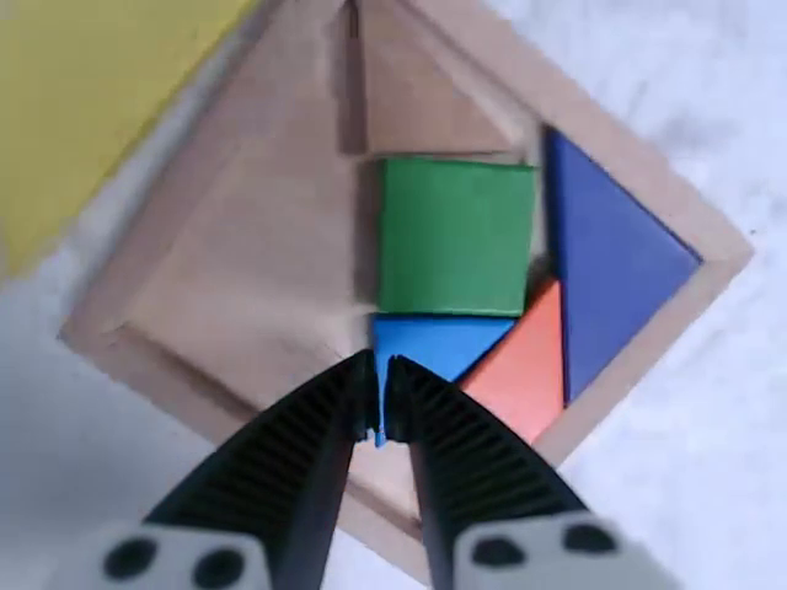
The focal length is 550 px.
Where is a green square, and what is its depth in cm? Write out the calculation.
Location: (455, 232)
Edge pixels: (454, 313), (459, 161)
Size in the image = √((459 − 454)² + (313 − 161)²) = 152 px
Real size ≈ 3.6 cm
Distance = focal length × real size ÷ size in the image = 550 × 3.6 ÷ 152 = 13.0 cm
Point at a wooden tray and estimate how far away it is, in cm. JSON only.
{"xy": [246, 296], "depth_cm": 13.9}
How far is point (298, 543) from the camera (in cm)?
8.2
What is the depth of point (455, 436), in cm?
10.0
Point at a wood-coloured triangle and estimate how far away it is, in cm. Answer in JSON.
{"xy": [417, 100], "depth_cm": 12.8}
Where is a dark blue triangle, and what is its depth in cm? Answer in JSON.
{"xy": [609, 258], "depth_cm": 13.1}
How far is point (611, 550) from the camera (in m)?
0.073
